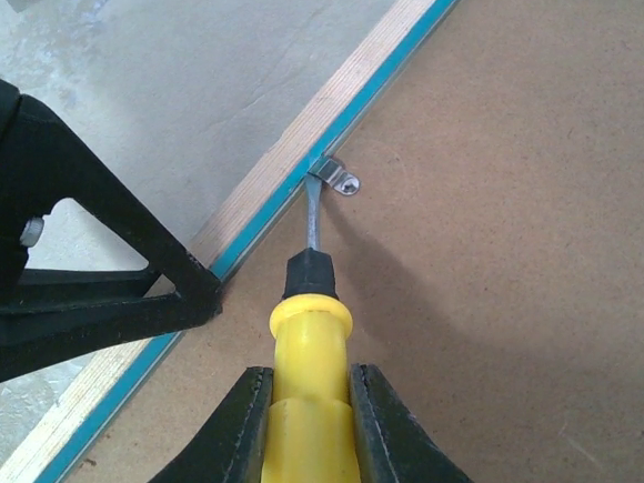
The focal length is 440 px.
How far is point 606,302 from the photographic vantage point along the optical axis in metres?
0.115

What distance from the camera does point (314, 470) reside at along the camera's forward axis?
7.0cm

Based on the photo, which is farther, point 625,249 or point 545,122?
point 545,122

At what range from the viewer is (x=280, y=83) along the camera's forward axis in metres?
0.191

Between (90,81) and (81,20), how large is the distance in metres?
0.061

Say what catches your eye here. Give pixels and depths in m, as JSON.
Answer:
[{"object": "yellow-handled screwdriver", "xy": [307, 354], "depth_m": 0.087}, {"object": "small metal clip", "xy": [342, 178], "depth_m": 0.150}]

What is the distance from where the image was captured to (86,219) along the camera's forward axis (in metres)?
0.192

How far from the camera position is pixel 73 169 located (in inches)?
3.50

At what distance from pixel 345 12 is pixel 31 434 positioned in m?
0.208

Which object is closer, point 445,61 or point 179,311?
point 179,311

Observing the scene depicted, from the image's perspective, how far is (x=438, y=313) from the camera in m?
0.125

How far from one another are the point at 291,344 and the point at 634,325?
8.8 centimetres

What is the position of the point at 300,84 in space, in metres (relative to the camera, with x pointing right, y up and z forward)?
(-0.009, 0.067, 0.187)

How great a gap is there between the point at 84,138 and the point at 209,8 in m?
0.095

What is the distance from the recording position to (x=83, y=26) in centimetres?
25.9

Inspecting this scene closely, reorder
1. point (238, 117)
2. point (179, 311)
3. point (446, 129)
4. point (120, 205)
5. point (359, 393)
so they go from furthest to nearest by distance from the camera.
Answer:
point (238, 117) → point (446, 129) → point (179, 311) → point (120, 205) → point (359, 393)

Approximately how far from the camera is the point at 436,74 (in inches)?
6.33

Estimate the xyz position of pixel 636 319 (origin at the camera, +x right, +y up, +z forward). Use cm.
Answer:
(8.0, -2.0, 11.2)
